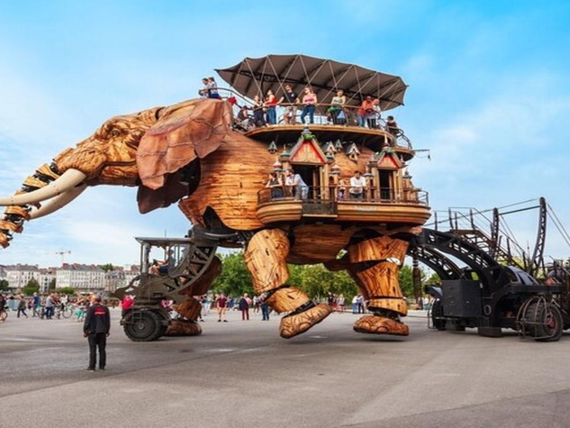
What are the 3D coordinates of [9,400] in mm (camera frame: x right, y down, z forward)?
(-3523, 2381, 6842)

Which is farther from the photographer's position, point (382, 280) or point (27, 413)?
point (382, 280)

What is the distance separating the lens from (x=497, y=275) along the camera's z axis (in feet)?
53.9

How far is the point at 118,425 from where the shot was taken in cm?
565

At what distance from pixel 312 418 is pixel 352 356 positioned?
5469mm

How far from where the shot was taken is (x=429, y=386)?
7.88 m

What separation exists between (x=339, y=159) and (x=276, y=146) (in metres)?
1.74

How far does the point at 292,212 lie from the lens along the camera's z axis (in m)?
12.8

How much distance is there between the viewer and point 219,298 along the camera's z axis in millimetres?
26621

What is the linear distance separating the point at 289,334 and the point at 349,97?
841 centimetres

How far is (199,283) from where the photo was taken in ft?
53.2

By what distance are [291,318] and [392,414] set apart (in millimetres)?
6529

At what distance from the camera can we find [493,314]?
16244mm

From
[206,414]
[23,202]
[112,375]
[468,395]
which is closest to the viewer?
[206,414]

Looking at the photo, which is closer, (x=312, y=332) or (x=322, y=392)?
(x=322, y=392)

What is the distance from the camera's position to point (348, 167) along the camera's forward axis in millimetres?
14630

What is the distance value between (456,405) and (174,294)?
958 centimetres

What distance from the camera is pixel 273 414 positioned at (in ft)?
20.2

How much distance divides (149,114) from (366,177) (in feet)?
19.9

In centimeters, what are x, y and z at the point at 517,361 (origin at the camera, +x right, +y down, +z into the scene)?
(445, 283, 1033)

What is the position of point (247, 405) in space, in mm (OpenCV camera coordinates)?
(-466, 2350, 6620)

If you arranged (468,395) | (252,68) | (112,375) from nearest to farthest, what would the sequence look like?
(468,395), (112,375), (252,68)

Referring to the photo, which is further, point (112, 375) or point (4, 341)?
point (4, 341)
